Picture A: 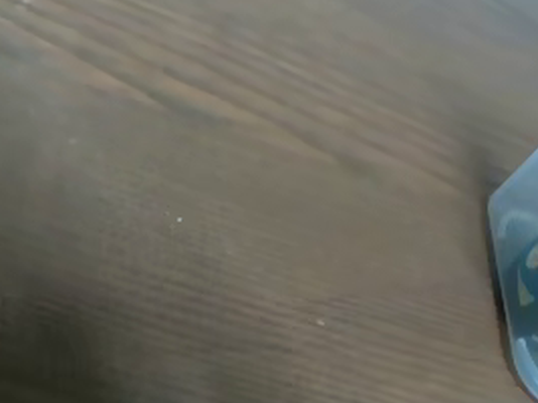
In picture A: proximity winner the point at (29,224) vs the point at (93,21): The point at (29,224)
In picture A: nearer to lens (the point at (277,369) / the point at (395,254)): The point at (277,369)
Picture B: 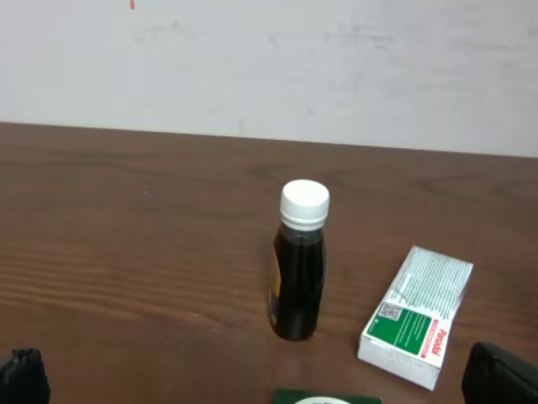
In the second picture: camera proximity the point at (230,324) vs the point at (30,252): The point at (230,324)
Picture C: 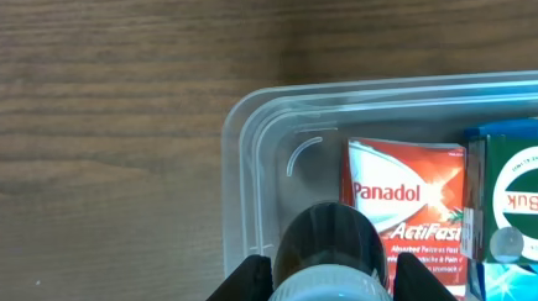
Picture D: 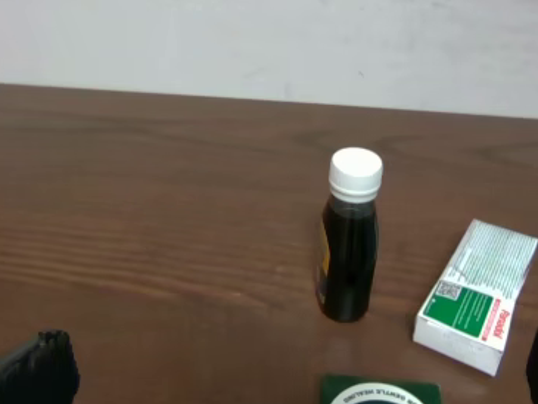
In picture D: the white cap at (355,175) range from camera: 260 mm
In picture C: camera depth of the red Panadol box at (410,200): 203 mm
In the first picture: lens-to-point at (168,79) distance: 292 mm
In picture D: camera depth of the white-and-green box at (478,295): 294 mm
